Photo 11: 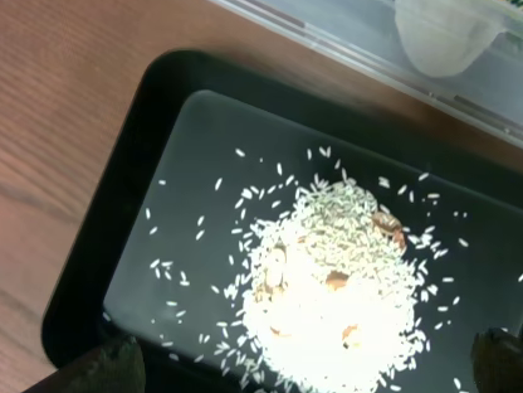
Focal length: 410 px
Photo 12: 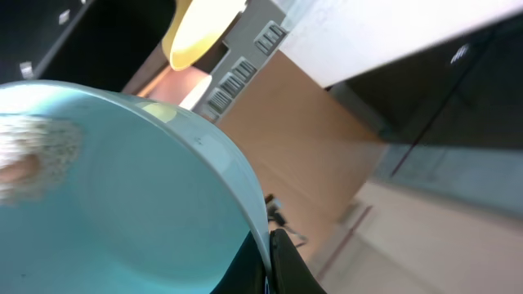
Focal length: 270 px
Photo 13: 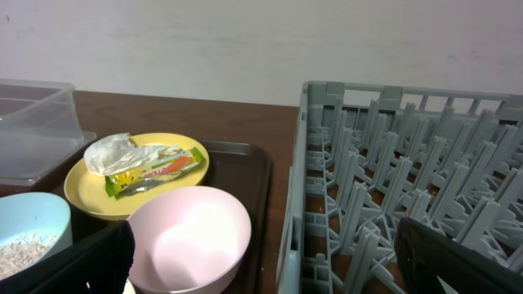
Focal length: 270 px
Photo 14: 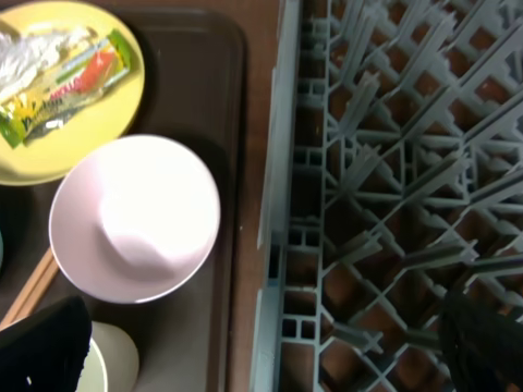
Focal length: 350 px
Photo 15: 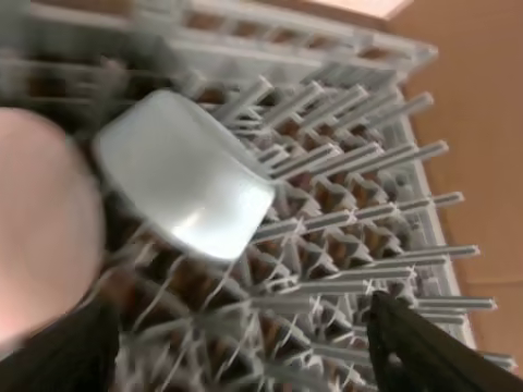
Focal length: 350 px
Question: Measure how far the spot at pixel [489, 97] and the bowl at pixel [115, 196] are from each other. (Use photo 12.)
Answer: 190 cm

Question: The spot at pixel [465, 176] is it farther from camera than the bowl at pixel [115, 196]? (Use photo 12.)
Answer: Yes

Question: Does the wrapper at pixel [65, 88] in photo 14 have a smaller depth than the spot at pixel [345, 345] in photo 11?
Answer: No

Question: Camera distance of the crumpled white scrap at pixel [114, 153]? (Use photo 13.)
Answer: 37 cm

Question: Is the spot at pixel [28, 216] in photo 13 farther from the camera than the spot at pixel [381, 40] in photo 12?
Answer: No

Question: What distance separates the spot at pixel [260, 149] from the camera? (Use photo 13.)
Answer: 43 cm

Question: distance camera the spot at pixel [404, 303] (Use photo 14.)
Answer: 27 cm

